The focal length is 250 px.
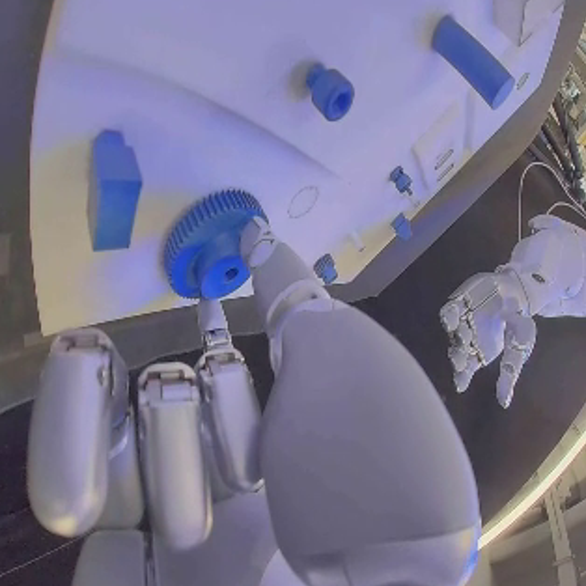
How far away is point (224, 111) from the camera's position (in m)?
0.087

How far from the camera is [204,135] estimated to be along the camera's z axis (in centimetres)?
9.0

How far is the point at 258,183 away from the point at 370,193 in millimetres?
124

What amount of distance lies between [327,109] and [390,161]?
0.135m

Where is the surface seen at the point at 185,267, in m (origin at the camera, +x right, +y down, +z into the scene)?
(-0.055, -0.011, 0.122)

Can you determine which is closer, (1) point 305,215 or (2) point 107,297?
(2) point 107,297

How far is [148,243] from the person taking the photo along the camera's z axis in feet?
0.361

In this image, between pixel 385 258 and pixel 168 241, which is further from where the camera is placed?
pixel 385 258

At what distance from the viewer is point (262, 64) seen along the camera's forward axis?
72mm

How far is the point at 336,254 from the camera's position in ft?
0.926

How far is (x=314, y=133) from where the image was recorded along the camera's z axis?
11.1 cm

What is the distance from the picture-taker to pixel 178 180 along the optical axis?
9.7cm

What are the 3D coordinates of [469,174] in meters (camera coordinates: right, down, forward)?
(0.294, -0.169, 0.354)

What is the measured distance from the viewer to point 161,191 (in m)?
0.095

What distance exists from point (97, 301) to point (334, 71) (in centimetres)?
13.7

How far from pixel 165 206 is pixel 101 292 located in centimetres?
5.1

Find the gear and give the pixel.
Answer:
(211, 241)

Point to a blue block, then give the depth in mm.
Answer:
(112, 191), 56 mm

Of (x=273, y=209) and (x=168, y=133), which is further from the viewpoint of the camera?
(x=273, y=209)
